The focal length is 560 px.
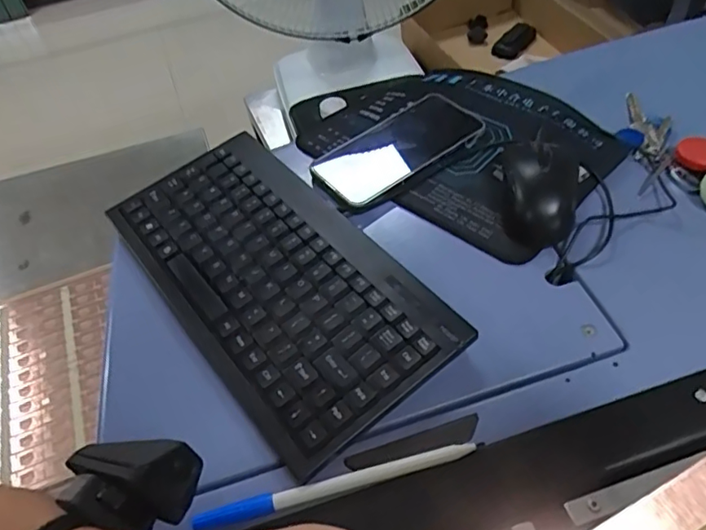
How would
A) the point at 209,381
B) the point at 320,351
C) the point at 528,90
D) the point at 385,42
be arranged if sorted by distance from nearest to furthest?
the point at 320,351
the point at 209,381
the point at 528,90
the point at 385,42

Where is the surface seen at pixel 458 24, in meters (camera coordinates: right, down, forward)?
(0.223, -0.507, 1.172)

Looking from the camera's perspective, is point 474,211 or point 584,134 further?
point 584,134

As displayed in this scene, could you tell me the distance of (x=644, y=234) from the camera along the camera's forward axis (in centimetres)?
44.2

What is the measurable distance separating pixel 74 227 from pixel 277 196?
0.62 m

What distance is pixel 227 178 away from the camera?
1.577 feet

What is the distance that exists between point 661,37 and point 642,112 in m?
0.11

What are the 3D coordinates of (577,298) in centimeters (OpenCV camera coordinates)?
(17.0, 2.5, 41.9)

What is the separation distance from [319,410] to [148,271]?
190 millimetres

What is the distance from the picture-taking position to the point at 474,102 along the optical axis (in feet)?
1.86

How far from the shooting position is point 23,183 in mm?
940

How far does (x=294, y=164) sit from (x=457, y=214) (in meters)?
0.17

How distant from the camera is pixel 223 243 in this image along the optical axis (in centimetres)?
43.5

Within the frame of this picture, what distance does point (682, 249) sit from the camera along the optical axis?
0.44 metres

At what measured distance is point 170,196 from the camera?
477 mm

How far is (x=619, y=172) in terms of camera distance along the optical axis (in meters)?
0.50

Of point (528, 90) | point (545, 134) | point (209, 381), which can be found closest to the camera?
point (209, 381)

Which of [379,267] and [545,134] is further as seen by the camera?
[545,134]

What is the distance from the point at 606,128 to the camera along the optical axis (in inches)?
21.52

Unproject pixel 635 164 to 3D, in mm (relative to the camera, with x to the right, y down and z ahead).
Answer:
(265, -94, 521)

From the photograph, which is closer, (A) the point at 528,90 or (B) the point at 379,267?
(B) the point at 379,267

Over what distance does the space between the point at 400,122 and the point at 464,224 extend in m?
0.13

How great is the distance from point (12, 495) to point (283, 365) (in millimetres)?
163
